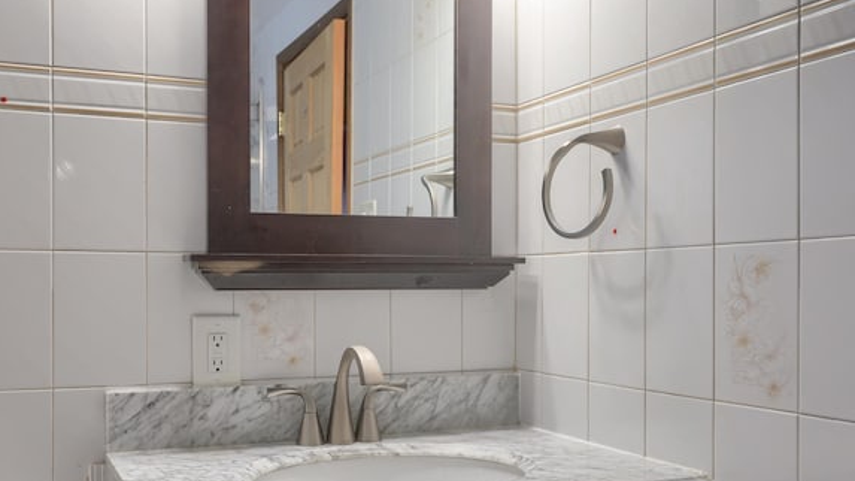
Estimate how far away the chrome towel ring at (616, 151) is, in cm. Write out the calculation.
Edges: (614, 127), (567, 239)
Actual size ~ 21.6 cm
Size in pixels = sqrt((614 - 567)**2 + (239 - 127)**2) = 121 px
Focal length ~ 860 px
Distance = focal length * actual size / size in pixels = 860 * 21.6 / 121 = 153.5 cm
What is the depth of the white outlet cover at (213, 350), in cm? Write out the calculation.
Edges: (216, 314), (216, 386)
Actual size ~ 13.6 cm
Size in pixels = 386 - 314 = 72 px
Distance = focal length * actual size / size in pixels = 860 * 13.6 / 72 = 162.4 cm
